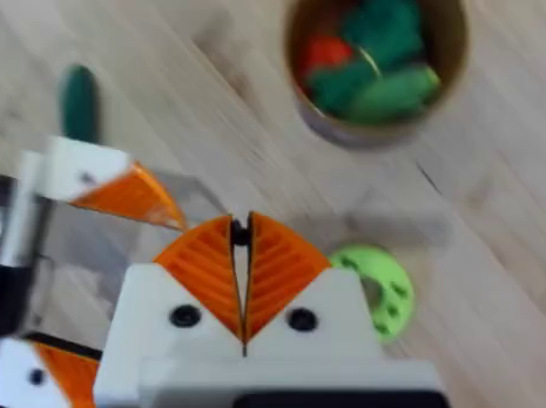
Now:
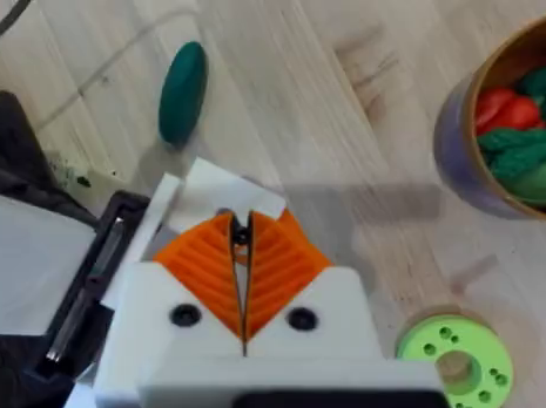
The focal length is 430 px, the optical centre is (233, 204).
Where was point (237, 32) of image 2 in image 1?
[115, 48]
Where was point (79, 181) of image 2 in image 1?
hidden
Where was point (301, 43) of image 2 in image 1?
[169, 45]
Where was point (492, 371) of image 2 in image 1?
[391, 285]
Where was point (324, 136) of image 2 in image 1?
[206, 118]
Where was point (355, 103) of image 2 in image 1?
[225, 84]
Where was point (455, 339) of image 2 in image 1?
[355, 267]
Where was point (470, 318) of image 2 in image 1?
[365, 245]
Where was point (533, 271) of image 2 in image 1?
[408, 190]
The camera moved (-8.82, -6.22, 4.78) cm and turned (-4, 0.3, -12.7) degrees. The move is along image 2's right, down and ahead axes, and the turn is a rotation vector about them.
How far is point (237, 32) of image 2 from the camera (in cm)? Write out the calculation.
Same point in image 1: (115, 48)
Lens distortion: small
Corrected for the turn = (115, 48) rotated by (4, -0.3, 12.7) degrees = (151, -10)
Shift in x = 151 - 237 = -86 px
Pixels from centre = 151 - 233 = -82 px
Depth = (focal length * move right - pixels from centre * move ahead) / shift = (430 * (-8.82) - (-82) * 4.78) / (-86) = (-3792.6 - (-391.96)) / (-86) = -3400.64 / (-86) = 39.5 cm
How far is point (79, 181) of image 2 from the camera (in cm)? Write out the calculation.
Same point in image 1: hidden, so can't triangulate
Depth ≈ 41.5 cm
